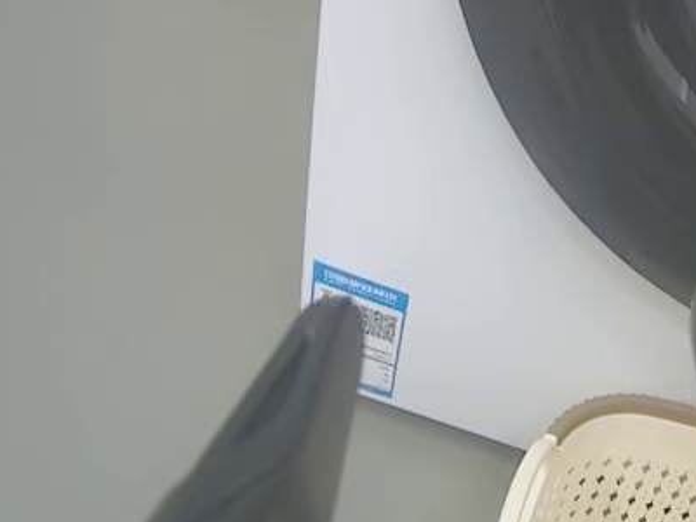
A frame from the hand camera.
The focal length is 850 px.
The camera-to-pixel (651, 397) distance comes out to 48.8 cm.
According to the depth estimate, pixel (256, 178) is 84.4 cm from the camera.
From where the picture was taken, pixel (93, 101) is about 92.3 cm away.
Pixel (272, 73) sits 98.5 cm from the camera.
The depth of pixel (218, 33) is 103.3 cm.
